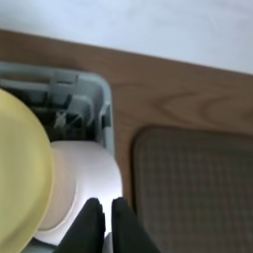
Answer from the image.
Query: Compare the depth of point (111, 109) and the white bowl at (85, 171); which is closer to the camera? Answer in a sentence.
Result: Between point (111, 109) and the white bowl at (85, 171), the lens is nearest to the white bowl at (85, 171).
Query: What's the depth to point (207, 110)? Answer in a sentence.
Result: In this image, the depth of point (207, 110) is roughly 0.505 m.
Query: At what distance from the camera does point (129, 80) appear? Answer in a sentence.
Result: In camera coordinates, point (129, 80) has a depth of 0.466 m.
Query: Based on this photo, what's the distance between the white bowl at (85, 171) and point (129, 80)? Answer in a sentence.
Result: Point (129, 80) lies at a distance from the white bowl at (85, 171) of about 0.257 m.
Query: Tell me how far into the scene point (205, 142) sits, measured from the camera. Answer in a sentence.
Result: The photo places point (205, 142) at a depth of 0.468 m.
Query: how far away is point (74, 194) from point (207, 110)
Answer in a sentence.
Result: The Euclidean distance from point (207, 110) to point (74, 194) measures 0.344 m.
